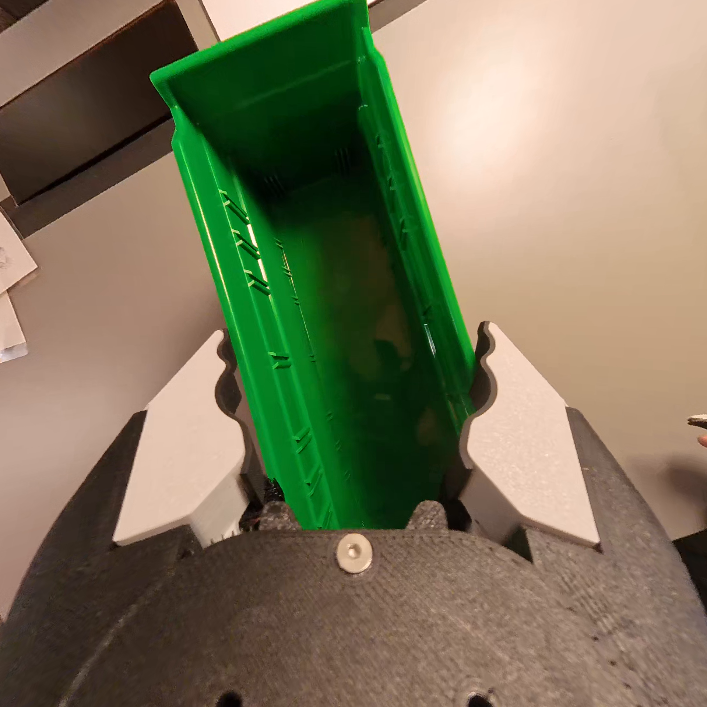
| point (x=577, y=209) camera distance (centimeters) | 27.5 |
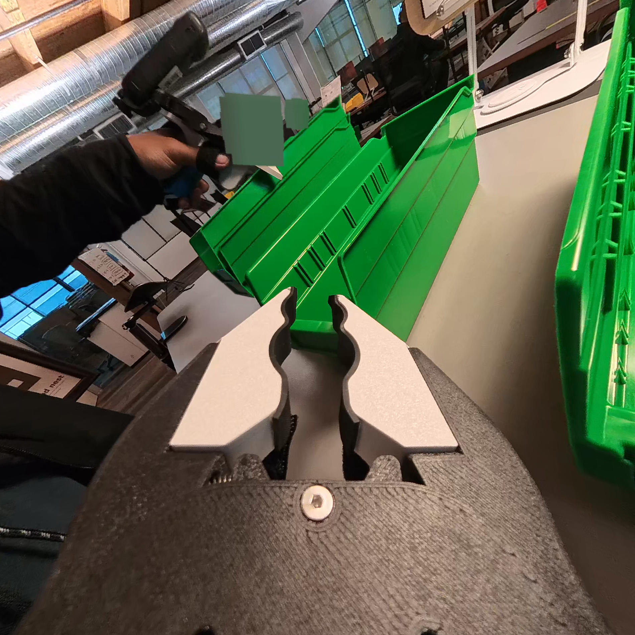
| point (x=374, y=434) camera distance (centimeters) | 6.8 |
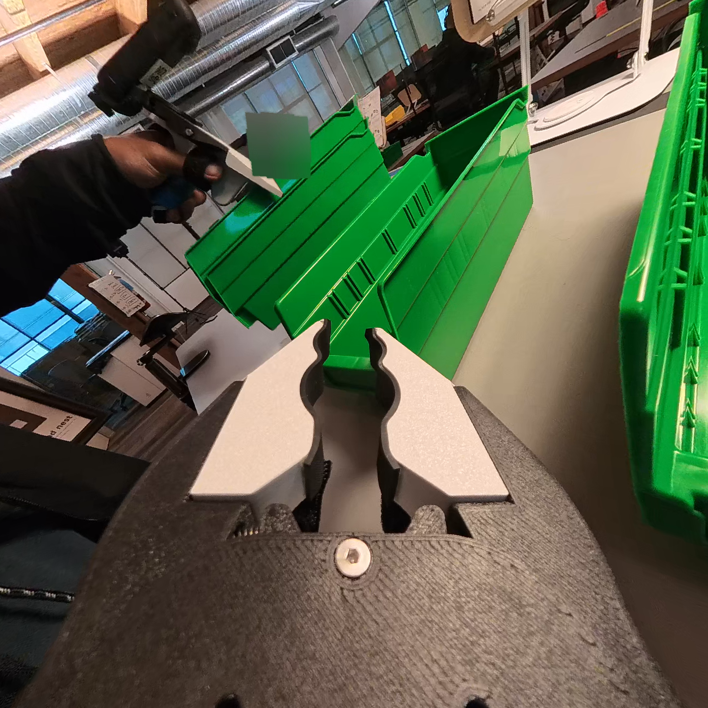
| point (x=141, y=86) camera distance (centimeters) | 29.5 |
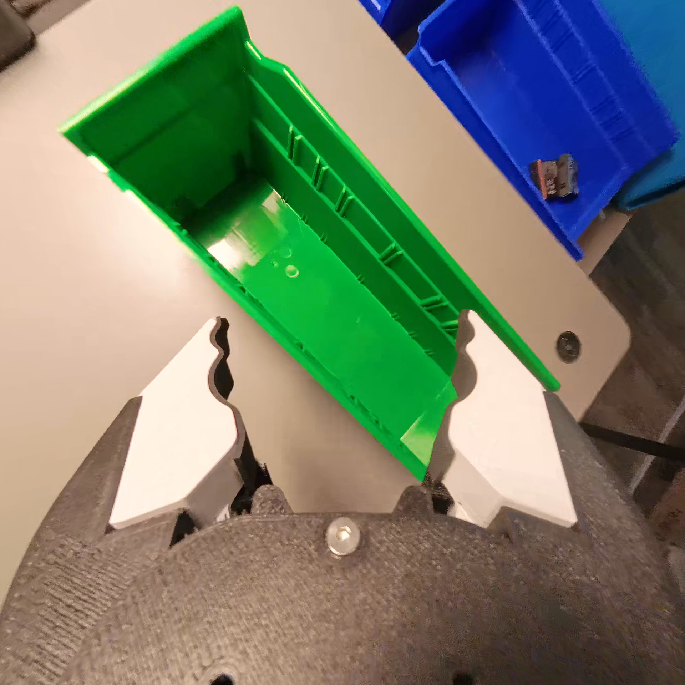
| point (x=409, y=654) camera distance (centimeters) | 3.8 |
